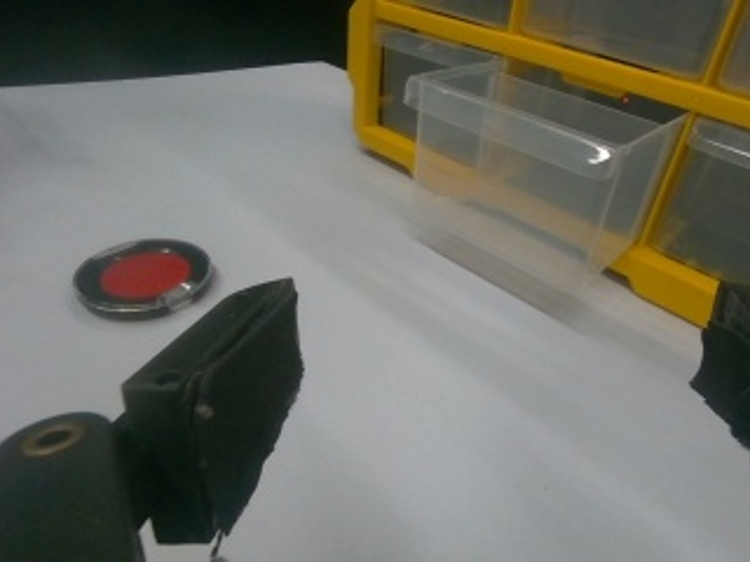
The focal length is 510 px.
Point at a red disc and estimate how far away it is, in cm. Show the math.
Pixel: (144, 275)
Opposite edges: (101, 275), (188, 275)
Size in pixels = 188 - 101 = 87 px
Real size ~ 4.1 cm
Depth = focal length * real size / size in pixels = 510 * 4.1 / 87 = 24.0 cm
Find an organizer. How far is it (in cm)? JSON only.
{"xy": [568, 43], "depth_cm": 29.6}
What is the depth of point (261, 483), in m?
0.180
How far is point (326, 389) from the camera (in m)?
0.219
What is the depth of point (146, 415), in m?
0.062
